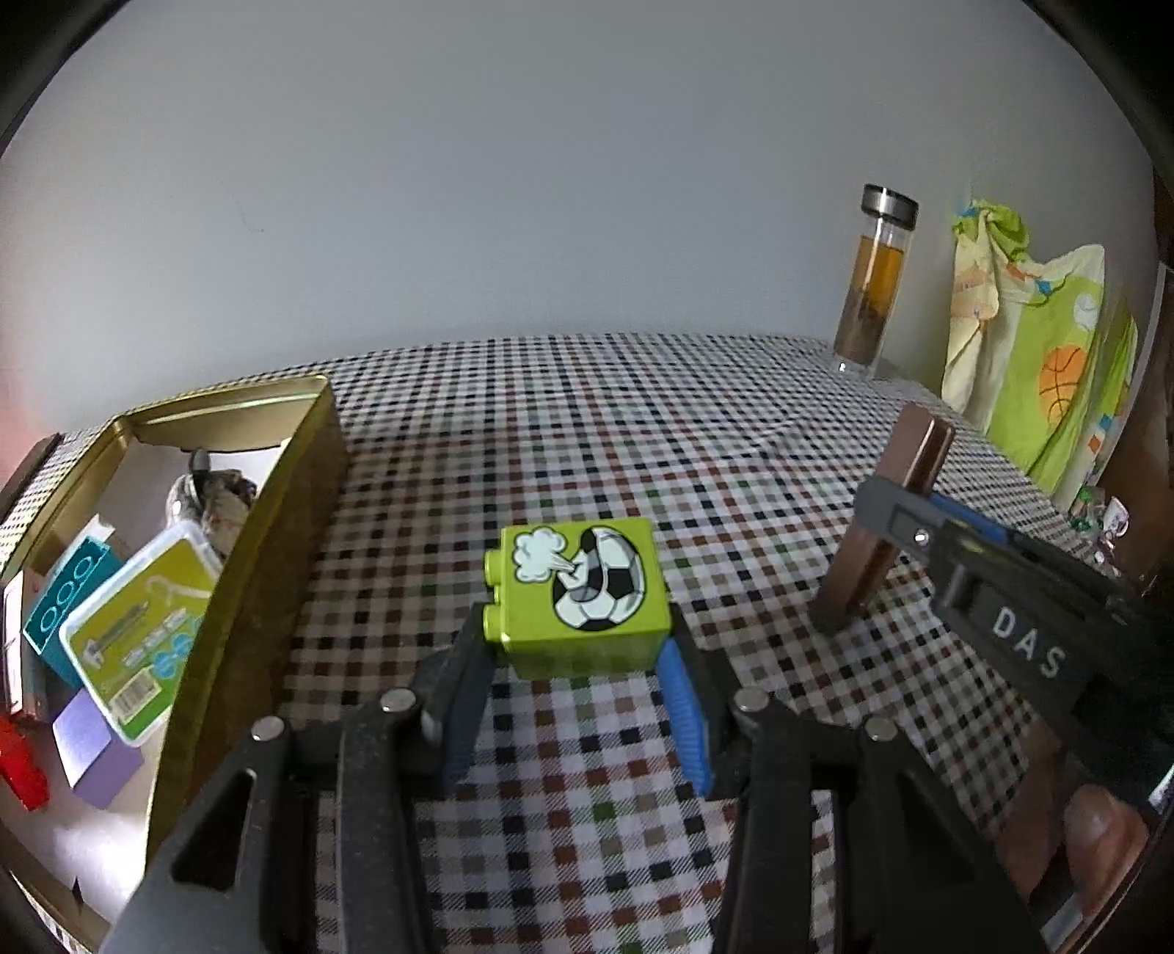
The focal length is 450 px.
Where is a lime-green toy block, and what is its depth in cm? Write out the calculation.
Position in the image: (584, 595)
Edges: (489, 605), (666, 593)
Apparent size = √((666 − 489)² + (605 − 593)²) = 177 px
Actual size ≈ 4.1 cm
Distance from the camera = focal length × actual size ÷ apparent size = 450 × 4.1 ÷ 177 = 10.4 cm
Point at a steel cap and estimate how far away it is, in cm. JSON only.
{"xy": [889, 205], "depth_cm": 28.4}
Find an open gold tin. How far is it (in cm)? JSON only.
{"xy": [243, 544], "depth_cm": 12.1}
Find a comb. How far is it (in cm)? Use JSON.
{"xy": [855, 568], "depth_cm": 14.7}
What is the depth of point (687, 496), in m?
0.23
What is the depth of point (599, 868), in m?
0.10
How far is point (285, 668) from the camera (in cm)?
13.8
